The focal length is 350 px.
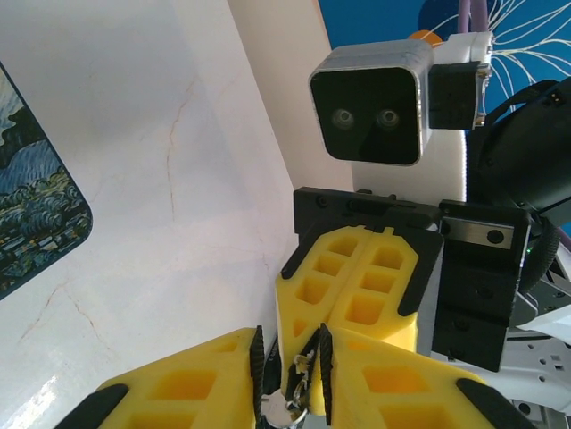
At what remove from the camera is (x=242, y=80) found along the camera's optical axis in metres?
0.54

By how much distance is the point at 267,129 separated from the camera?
1.931 ft

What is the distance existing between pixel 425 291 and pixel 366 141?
0.06 meters

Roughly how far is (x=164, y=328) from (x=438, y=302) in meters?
0.23

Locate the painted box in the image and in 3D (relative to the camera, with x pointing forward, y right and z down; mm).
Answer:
(36, 223), at (150, -108, 4)

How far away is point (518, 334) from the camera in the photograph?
1.176 ft

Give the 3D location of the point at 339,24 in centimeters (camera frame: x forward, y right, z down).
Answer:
(55.7, 8.5, -30.2)

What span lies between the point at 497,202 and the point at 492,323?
0.258 feet

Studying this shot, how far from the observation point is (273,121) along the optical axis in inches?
25.65

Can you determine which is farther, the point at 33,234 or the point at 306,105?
the point at 306,105

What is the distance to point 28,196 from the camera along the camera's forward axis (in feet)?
0.49

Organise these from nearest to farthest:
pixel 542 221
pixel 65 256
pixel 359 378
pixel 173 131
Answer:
pixel 359 378 < pixel 542 221 < pixel 65 256 < pixel 173 131

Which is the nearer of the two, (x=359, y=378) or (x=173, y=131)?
(x=359, y=378)

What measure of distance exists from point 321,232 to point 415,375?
0.08 metres

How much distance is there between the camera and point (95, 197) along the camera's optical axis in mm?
265

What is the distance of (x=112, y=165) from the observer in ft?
0.94

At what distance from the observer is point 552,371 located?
347 mm

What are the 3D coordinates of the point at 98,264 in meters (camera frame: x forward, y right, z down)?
(0.256, -0.138, 0.037)
